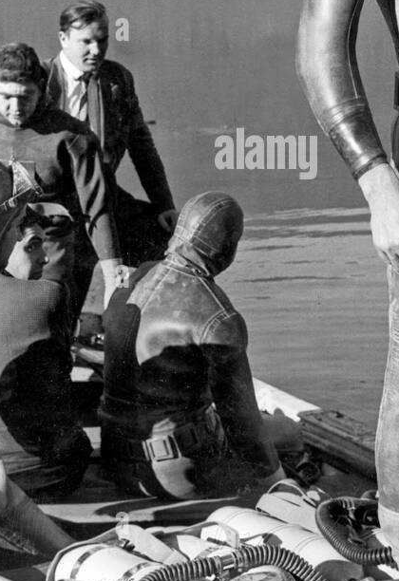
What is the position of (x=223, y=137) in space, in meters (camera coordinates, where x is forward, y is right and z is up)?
(18.36, 0.27, 1.69)

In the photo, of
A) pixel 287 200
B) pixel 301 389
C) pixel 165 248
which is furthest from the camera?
pixel 287 200

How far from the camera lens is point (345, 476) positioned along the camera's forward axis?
703 centimetres

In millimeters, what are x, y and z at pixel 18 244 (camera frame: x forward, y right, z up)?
(6172, -666, 170)

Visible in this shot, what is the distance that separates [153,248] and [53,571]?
2574 millimetres

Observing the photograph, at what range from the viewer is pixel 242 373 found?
638 cm

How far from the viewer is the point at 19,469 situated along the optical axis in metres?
6.65

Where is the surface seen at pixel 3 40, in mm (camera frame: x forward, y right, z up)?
(31180, -3673, 4683)

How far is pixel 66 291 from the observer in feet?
22.5

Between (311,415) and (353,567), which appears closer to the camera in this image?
(353,567)

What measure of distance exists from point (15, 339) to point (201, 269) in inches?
30.3

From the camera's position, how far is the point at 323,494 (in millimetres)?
6532

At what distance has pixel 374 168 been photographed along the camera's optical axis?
4.51 meters

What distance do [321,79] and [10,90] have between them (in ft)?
8.87

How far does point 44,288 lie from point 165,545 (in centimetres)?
123

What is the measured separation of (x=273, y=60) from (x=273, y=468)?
20751mm

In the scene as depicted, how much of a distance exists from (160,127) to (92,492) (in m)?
13.4

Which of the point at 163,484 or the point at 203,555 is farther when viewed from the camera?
the point at 163,484

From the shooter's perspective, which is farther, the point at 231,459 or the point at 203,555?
the point at 231,459

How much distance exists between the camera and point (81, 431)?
6.86 meters

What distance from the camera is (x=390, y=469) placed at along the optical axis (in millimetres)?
4791

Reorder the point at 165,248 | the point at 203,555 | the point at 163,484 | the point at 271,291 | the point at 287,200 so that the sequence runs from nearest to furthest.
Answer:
1. the point at 203,555
2. the point at 163,484
3. the point at 165,248
4. the point at 271,291
5. the point at 287,200

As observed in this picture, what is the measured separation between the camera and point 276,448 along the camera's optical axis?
23.3ft
